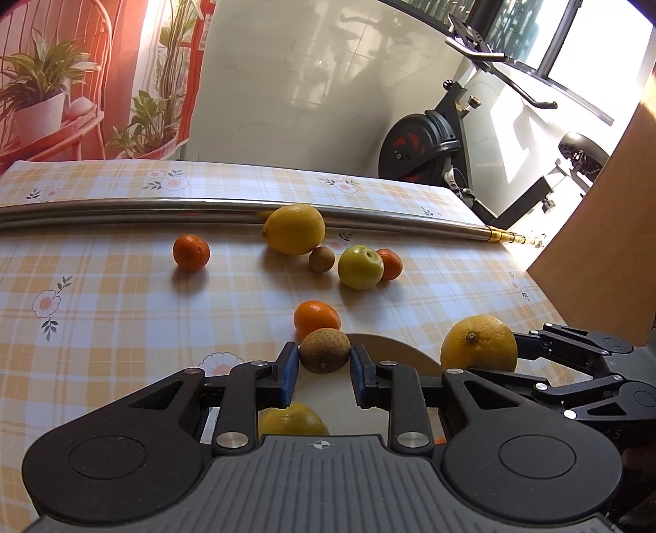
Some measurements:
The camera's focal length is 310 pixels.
Suppose the lens is sharp at the distance of the small brown fruit located at (324, 350). Is the green apple blurry from being in front of the focus or behind the focus? -> behind the focus
If the arm drove the camera straight at either of the green apple or the small brown fruit located at (324, 350) at the same speed, which would leave more time to stop before impact? -> the green apple
Reading the image from its top edge downward, does the yellow fruit located at (294, 230) come before the small brown fruit located at (324, 350)? -> yes
If the photo were a map with north at the top, would the green apple be south of the small brown fruit located at (324, 350)? -> no
